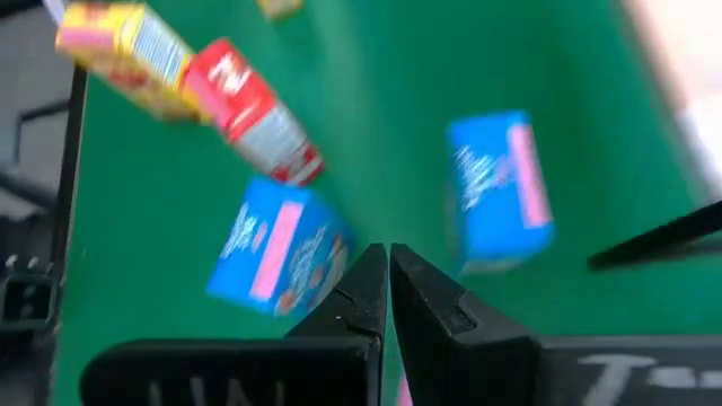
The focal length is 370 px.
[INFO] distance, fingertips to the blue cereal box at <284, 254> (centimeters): 10.6
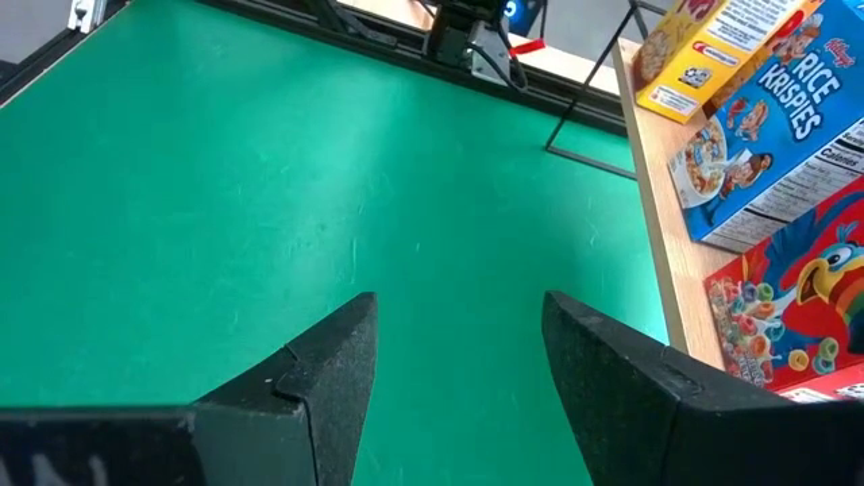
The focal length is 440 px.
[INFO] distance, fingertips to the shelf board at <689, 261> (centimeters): 20.4
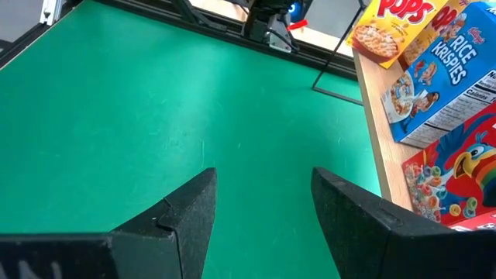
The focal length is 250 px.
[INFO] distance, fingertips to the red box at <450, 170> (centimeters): 17.3
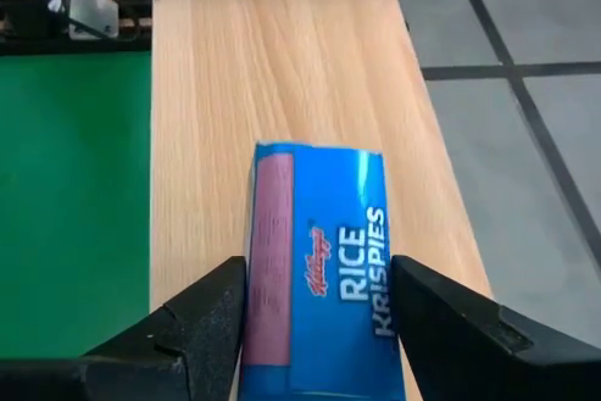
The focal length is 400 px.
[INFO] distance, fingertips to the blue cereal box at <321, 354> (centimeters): 2.3
